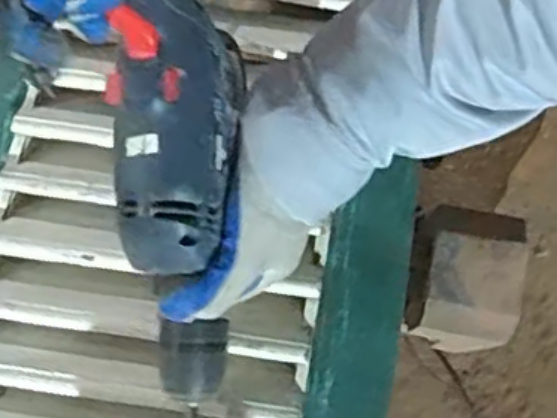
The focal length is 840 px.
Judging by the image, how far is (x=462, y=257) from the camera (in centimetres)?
55.9

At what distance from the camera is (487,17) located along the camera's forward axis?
371mm

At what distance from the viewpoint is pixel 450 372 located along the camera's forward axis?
1218mm

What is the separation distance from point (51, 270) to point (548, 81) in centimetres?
35.9

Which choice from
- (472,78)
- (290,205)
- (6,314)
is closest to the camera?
(472,78)

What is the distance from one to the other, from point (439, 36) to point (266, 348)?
245 millimetres

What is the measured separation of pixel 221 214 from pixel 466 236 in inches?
7.28

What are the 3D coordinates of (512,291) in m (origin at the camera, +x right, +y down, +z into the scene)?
(0.159, 0.056, 0.557)

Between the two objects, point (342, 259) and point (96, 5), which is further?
point (342, 259)

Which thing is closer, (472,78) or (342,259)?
(472,78)

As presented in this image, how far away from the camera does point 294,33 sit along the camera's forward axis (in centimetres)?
59.5

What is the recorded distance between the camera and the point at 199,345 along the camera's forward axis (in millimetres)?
495

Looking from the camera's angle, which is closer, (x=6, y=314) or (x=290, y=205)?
(x=290, y=205)

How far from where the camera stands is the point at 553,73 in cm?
36.1

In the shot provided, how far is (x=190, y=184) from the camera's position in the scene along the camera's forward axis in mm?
461

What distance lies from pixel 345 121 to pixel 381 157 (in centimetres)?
2.7

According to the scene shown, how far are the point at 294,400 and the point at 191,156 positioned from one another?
0.17 meters

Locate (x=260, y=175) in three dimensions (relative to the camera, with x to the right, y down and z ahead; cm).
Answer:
(-0.9, -1.8, 45.3)

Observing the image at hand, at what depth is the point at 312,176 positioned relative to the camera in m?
0.45

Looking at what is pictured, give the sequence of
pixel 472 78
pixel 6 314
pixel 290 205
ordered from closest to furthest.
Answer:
1. pixel 472 78
2. pixel 290 205
3. pixel 6 314

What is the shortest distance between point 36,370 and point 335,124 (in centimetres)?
25.4

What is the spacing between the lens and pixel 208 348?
19.42 inches

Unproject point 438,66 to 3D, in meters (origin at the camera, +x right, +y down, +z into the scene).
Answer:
(0.074, -0.066, 0.384)
